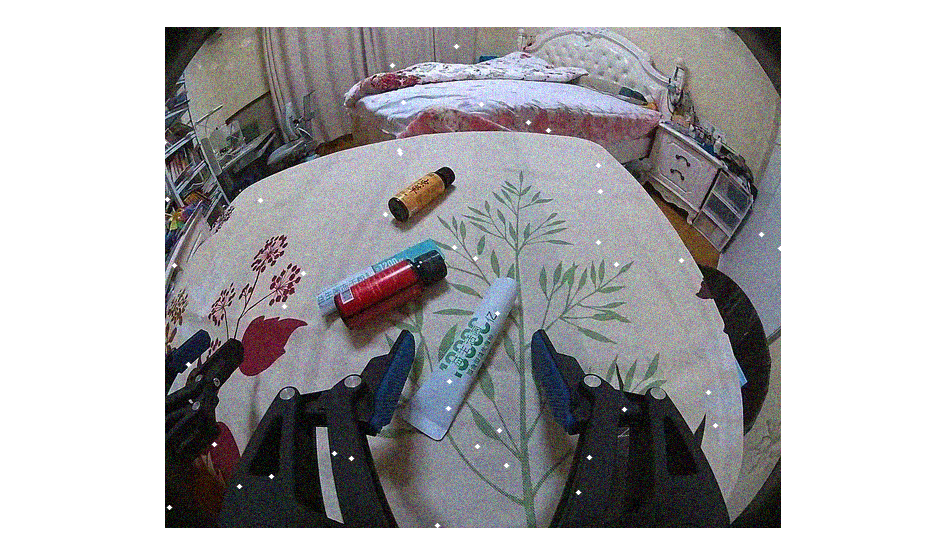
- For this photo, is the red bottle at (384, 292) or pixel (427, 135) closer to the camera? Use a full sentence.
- When the red bottle at (384, 292) and pixel (427, 135) are compared by distance to the camera, the closer is the red bottle at (384, 292).
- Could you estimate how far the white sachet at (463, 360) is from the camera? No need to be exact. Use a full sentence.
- Looking through the camera, the white sachet at (463, 360) is about 112 mm away.
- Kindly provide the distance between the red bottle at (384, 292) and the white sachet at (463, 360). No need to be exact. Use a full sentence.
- The distance separating the red bottle at (384, 292) and the white sachet at (463, 360) is roughly 59 mm.
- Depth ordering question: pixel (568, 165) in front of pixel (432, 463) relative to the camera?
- no
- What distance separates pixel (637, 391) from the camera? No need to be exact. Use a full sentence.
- The camera is separated from pixel (637, 391) by 103 mm.
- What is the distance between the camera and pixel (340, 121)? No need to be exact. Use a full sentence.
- Looking through the camera, pixel (340, 121) is about 1933 mm away.
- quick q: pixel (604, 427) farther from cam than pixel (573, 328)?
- no
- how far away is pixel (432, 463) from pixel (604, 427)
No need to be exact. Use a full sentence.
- Pixel (604, 427) and pixel (432, 463) sit about 85 mm from each other.
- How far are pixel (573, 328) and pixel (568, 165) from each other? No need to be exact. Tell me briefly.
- Straight-line distance, pixel (573, 328) to pixel (568, 165): 217 mm.
